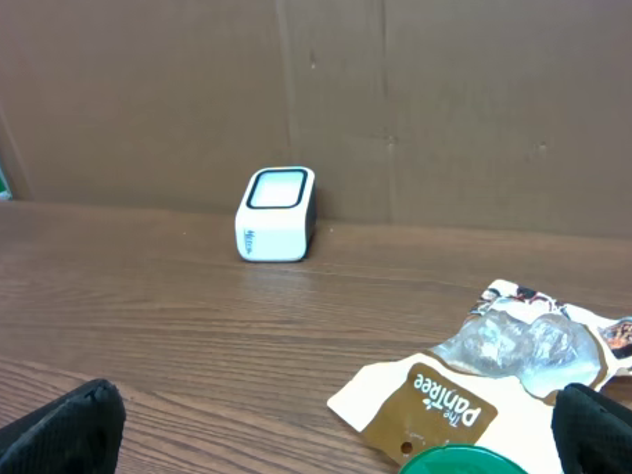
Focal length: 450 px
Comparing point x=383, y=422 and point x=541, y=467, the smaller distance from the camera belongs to point x=541, y=467.
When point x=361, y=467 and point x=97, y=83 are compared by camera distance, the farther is point x=97, y=83.
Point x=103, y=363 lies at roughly 41.8 cm from the camera.
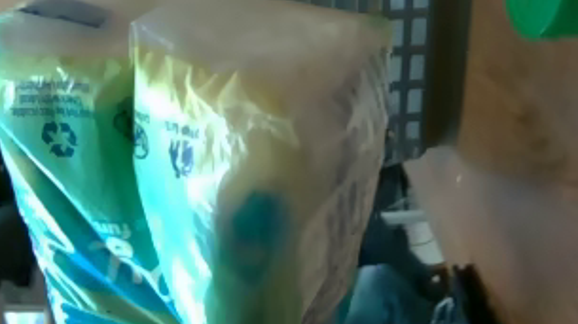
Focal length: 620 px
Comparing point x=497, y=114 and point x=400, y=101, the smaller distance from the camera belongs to point x=497, y=114.
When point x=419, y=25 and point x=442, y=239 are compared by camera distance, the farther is point x=442, y=239.
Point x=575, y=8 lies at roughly 25.9 cm from the camera.
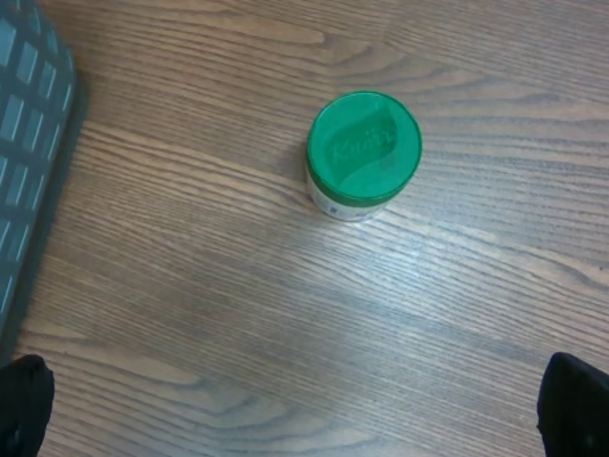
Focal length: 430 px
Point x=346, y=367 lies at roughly 31.4 cm from the camera.
